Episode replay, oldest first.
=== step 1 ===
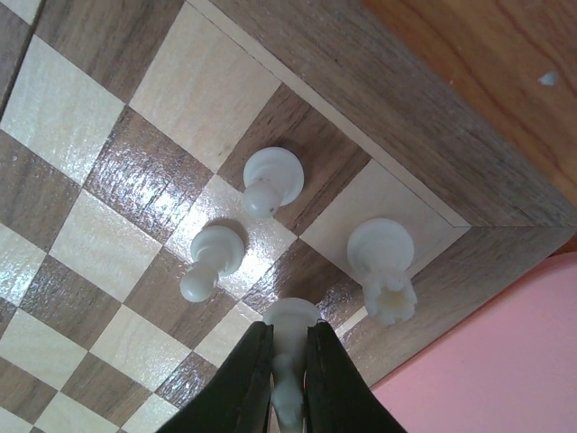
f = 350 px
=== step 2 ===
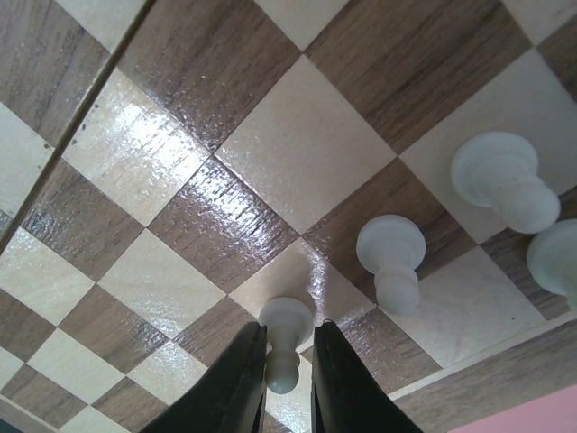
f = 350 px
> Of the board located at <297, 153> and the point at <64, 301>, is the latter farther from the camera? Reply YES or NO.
YES.
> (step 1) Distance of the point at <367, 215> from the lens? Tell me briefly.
Around 0.097 m.
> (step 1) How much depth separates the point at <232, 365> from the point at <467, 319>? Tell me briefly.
Something like 0.054 m.
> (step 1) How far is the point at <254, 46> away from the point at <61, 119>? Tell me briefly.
It comes to 0.059 m.
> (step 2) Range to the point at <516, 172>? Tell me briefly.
0.062 m from the camera.
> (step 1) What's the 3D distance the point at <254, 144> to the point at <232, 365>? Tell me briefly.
~0.055 m
